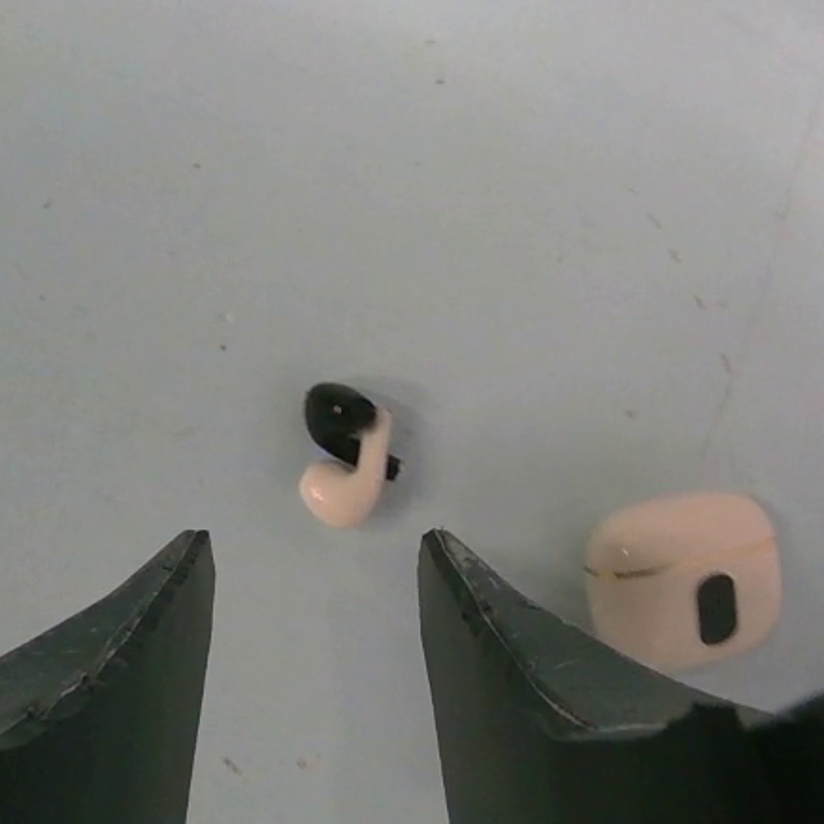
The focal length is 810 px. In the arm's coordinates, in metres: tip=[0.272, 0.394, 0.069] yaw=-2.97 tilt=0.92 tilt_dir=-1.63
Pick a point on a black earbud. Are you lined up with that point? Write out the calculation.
Black earbud: at (342, 413)
Going straight down, the gripper lands at: (255, 526)
Gap right in the picture ≈ 0.019 m
Gap up in the picture ≈ 0.027 m
Picture right, in the arm's axes = (cos(yaw), sin(yaw)) = (cos(-2.97), sin(-2.97)) = (-0.985, -0.171)
Picture up, in the arm's axes = (-sin(yaw), cos(yaw)) = (0.171, -0.985)
Move = gap right × picture right + gap up × picture up = 0.019 × (-0.985, -0.171) + 0.027 × (0.171, -0.985) = (-0.014, -0.030) m
New position = tip + move = (0.272, 0.394) + (-0.014, -0.030) = (0.258, 0.364) m
Length of the move = √((-0.014)² + (-0.030)²) = 0.033 m
Lined up (within 0.02 m)? 0.033 ≥ 0.02, so no
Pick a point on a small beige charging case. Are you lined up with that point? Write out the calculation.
Small beige charging case: at (685, 583)
Going straight down, the gripper lands at: (255, 526)
Gap right in the picture ≈ 0.106 m
Gap up in the picture ≈ -0.015 m
Picture right, in the arm's axes = (cos(yaw), sin(yaw)) = (cos(-2.97), sin(-2.97)) = (-0.985, -0.171)
Picture up, in the arm's axes = (-sin(yaw), cos(yaw)) = (0.171, -0.985)
Move = gap right × picture right + gap up × picture up = 0.106 × (-0.985, -0.171) + (-0.015) × (0.171, -0.985) = (-0.107, -0.003) m
New position = tip + move = (0.272, 0.394) + (-0.107, -0.003) = (0.165, 0.391) m
Length of the move = √((-0.107)² + (-0.003)²) = 0.107 m
Lined up (within 0.02 m)? 0.107 ≥ 0.02, so no
